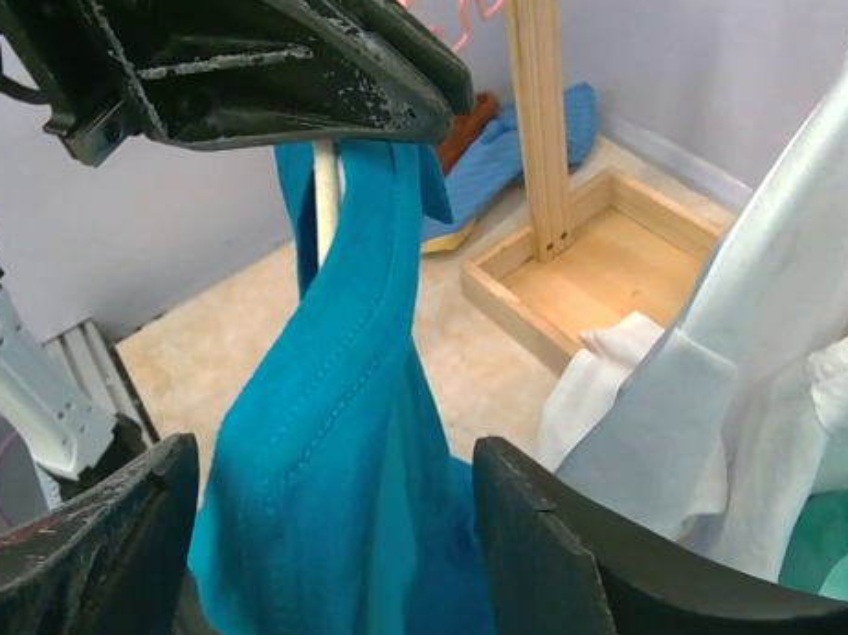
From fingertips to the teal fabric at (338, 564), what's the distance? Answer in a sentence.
The teal fabric at (338, 564) is located 2.6 cm from the end effector's fingertips.

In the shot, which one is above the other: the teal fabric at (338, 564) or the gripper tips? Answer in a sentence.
The gripper tips appear above the teal fabric at (338, 564) in the shot.

